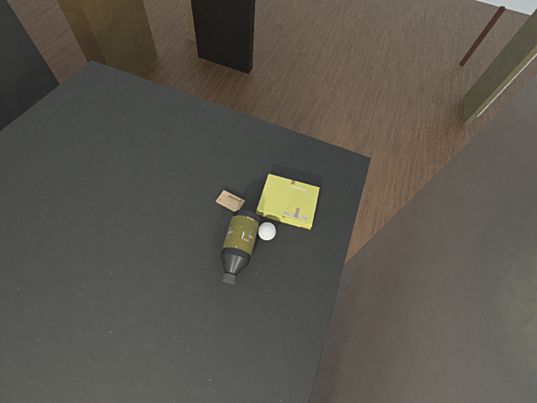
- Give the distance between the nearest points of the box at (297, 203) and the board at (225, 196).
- 38 millimeters
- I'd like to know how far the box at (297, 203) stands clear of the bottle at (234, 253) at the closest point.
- 28 millimeters
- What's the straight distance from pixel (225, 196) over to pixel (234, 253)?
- 185 millimeters
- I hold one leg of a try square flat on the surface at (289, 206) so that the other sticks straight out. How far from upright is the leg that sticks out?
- 0°
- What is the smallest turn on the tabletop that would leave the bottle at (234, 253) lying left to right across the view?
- 78°
